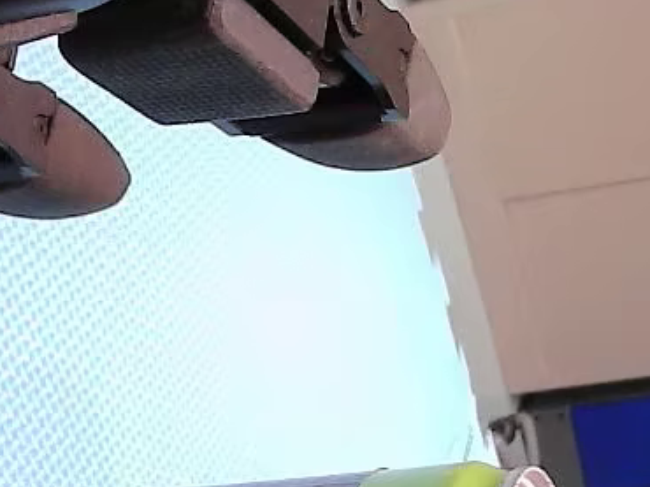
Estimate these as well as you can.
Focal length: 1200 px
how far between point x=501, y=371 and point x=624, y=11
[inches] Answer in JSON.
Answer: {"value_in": 34.5}
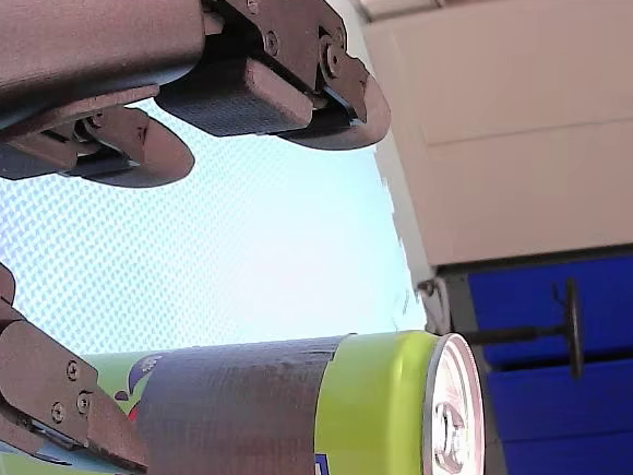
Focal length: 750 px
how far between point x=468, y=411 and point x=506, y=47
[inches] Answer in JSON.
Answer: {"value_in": 88.6}
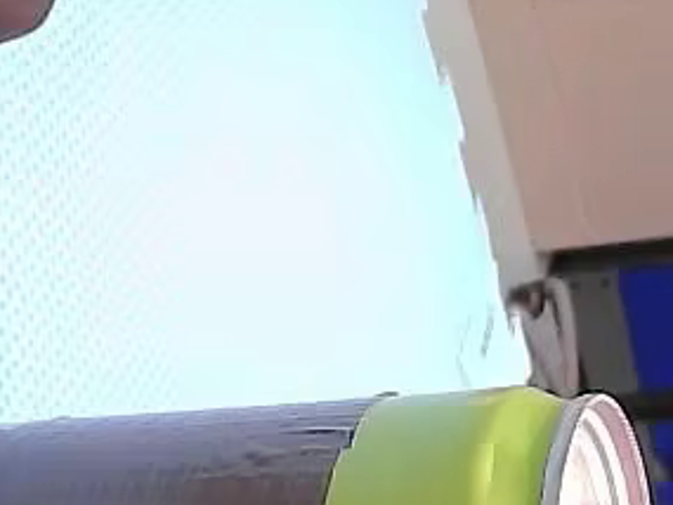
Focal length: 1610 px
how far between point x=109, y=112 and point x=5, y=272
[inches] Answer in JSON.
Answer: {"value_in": 2.4}
